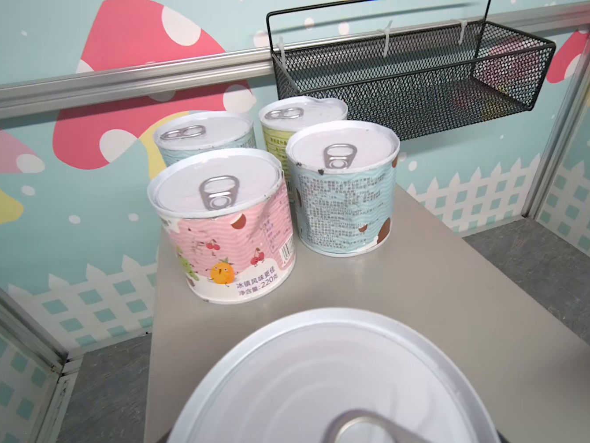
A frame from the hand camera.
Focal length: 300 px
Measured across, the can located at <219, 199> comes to 6.8 centimetres.
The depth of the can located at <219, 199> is 15.7 centimetres.
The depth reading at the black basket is 51.3 centimetres.
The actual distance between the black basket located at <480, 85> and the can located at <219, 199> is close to 53.7 centimetres.
